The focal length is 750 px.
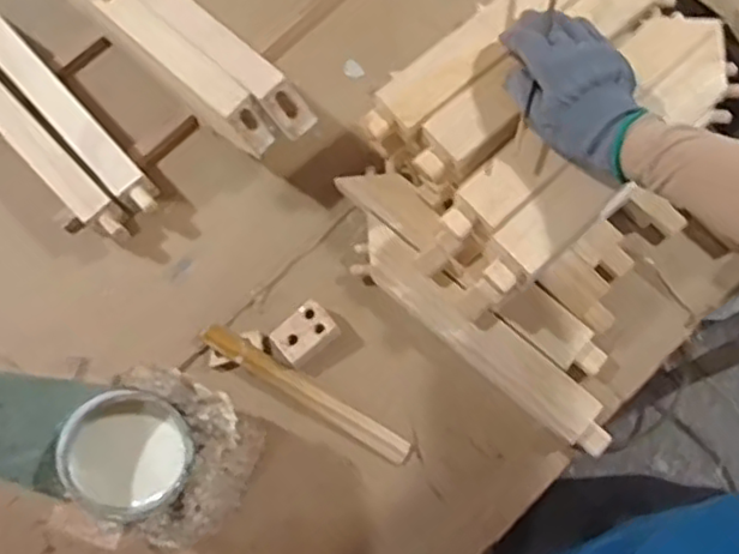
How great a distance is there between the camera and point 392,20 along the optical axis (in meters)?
0.78

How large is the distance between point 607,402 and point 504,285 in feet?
0.58

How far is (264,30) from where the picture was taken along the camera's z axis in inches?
29.86

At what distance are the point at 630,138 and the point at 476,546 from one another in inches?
14.67

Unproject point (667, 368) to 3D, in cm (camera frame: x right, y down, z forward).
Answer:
(54.6, 16.8, 135.1)

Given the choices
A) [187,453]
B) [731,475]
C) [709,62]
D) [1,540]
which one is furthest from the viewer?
[731,475]

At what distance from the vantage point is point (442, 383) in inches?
26.90

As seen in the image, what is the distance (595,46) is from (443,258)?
0.22 metres

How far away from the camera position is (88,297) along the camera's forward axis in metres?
0.72

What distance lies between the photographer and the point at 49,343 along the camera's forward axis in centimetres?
70.6

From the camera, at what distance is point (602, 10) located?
64.2cm

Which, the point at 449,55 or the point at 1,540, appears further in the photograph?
the point at 1,540

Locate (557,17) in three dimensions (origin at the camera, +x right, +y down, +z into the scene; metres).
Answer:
(0.151, -0.209, 0.598)

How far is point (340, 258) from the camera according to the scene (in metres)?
0.71

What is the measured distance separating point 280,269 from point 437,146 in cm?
20.0

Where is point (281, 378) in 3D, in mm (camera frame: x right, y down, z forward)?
(-80, 92, 687)

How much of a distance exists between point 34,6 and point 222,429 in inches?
19.95

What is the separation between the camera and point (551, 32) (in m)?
0.59

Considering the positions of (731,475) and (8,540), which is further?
(731,475)

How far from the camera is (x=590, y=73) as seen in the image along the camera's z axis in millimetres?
552

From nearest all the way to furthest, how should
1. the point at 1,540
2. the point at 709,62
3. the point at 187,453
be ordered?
the point at 187,453 → the point at 709,62 → the point at 1,540

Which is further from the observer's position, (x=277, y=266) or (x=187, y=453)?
(x=277, y=266)

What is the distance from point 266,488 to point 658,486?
338 millimetres
